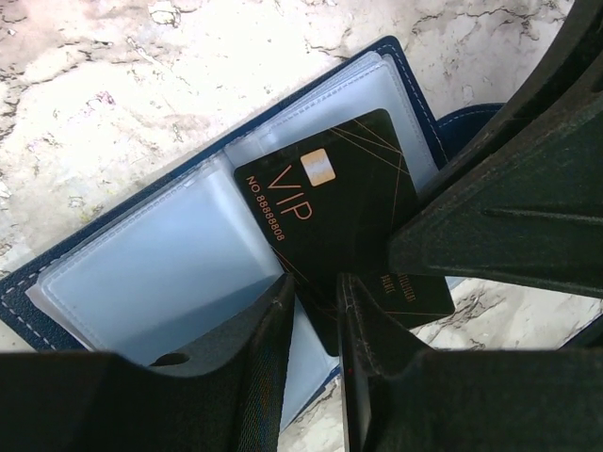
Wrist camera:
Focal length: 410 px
How far is the spot at pixel x=348, y=123 from me, looking through this camera?
A. 69 millimetres B. 132 millimetres
B
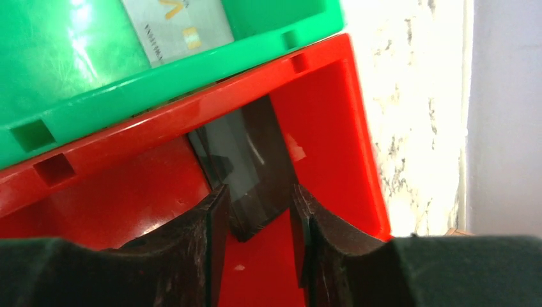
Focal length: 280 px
How far is the spot at pixel x=309, y=273 from me, looking through this camera?
A. 20 millimetres B. 41 millimetres C. 10 millimetres D. 82 millimetres
D
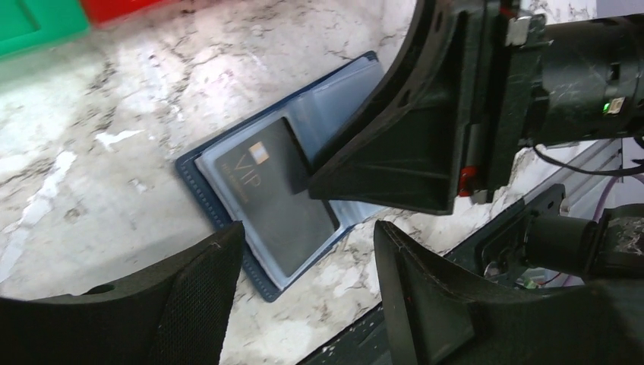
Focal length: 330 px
How far is the spot at pixel x=61, y=77 from me, looking through this camera?
A. 144 millimetres B. 97 millimetres C. 320 millimetres D. 215 millimetres
A
